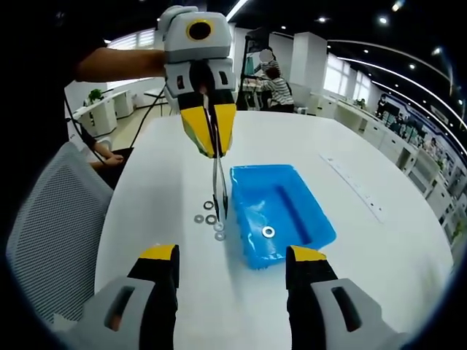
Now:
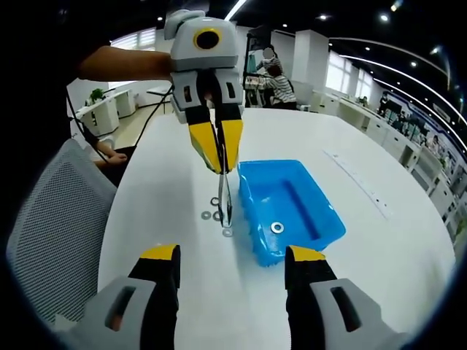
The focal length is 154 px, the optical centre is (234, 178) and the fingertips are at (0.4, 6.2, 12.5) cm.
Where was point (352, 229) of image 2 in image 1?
[345, 233]
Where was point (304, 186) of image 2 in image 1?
[297, 191]
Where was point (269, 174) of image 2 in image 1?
[262, 179]
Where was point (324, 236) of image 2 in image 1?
[315, 241]
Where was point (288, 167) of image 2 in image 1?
[281, 172]
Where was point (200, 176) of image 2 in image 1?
[193, 182]
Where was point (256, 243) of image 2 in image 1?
[247, 246]
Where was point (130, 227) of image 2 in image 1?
[126, 230]
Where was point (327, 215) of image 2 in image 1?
[318, 220]
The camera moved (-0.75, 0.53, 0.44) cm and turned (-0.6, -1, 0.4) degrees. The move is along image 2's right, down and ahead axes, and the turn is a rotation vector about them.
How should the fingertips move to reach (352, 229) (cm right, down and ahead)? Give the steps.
Same point in image 1: (345, 233)
Lens distortion: too large to triangulate
Depth by eye ≈ 21.5 cm
Right of the camera ≈ 22.1 cm
Down from the camera ≈ 9.6 cm
From the fingertips = (right, down, depth) − fingertips = (22.1, 9.6, 21.5) − (0.4, 6.2, 12.5) = (21.7, 3.4, 9.0) cm
If I closed now, would that point be between the fingertips? no
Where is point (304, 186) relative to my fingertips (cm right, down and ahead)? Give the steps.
Same point in image 1: (297, 191)
Lens distortion: small
Without the rotation = (297, 191) rotated by (0.6, 1, -0.4) degrees = (300, 189)
Shift in x = 300 − 304 = -4 px, too small to triangulate
Depth by eye ≈ 25.5 cm
Right of the camera ≈ 12.4 cm
Down from the camera ≈ 1.5 cm
From the fingertips = (right, down, depth) − fingertips = (12.4, 1.5, 25.5) − (0.4, 6.2, 12.5) = (12.0, -4.7, 13.0) cm
If I closed now, would that point be between the fingertips? no
